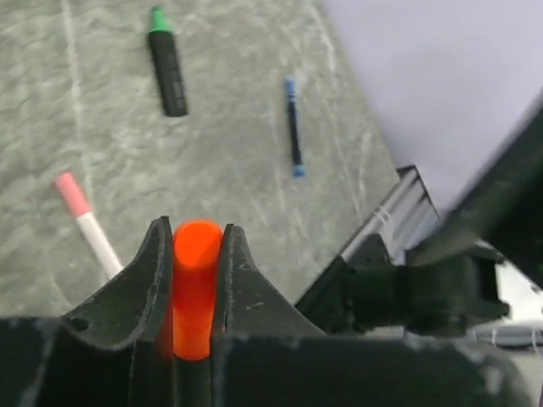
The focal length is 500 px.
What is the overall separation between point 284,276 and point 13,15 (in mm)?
322

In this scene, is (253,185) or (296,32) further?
(296,32)

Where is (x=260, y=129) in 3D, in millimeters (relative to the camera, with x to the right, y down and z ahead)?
(-12, -77, 511)

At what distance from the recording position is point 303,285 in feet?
1.668

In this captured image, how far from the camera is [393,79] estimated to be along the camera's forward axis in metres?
0.728

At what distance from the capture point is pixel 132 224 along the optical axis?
36.7cm

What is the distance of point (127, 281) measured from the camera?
96 mm

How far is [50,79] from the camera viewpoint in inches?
13.27

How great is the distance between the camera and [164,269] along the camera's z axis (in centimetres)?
10.4

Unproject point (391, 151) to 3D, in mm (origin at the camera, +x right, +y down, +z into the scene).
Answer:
(181, -79, 776)

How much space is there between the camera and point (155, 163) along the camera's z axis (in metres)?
0.395

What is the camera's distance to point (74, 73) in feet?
1.162

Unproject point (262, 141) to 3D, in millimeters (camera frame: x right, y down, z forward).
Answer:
(-10, -63, 508)

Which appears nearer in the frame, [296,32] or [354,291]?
[354,291]

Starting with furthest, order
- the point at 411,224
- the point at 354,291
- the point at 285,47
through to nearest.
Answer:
the point at 411,224 > the point at 285,47 > the point at 354,291

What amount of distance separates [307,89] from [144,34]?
9.31 inches

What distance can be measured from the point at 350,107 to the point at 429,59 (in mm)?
132

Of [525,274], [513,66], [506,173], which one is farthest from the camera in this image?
[513,66]

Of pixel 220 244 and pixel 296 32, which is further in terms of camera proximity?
pixel 296 32

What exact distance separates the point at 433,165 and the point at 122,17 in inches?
20.31

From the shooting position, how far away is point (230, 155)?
0.467 metres

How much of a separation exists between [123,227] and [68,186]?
0.054m

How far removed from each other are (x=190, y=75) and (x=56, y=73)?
13.5 cm
